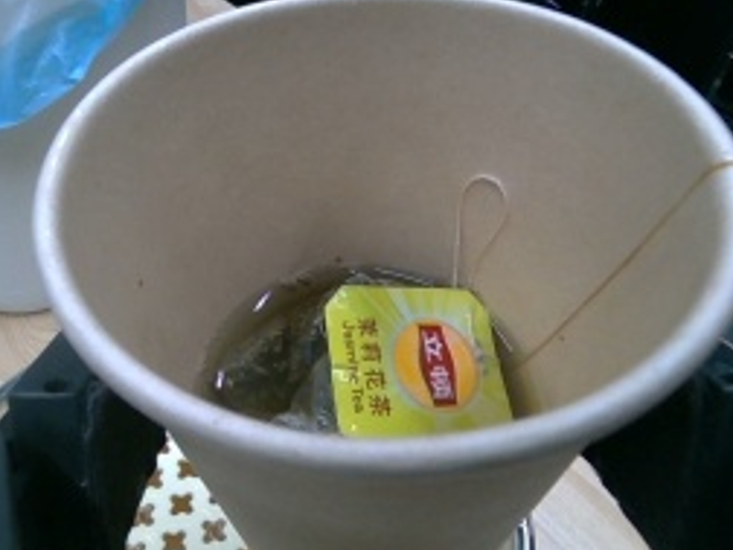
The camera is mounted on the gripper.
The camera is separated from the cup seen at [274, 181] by 11.6cm.
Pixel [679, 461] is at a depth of 7.7cm.
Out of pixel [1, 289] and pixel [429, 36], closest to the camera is pixel [429, 36].
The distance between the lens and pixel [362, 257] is 14.6cm.
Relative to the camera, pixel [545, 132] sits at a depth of 9.4cm.
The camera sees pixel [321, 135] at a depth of 11.2cm.
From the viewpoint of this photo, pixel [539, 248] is 10.6cm away.
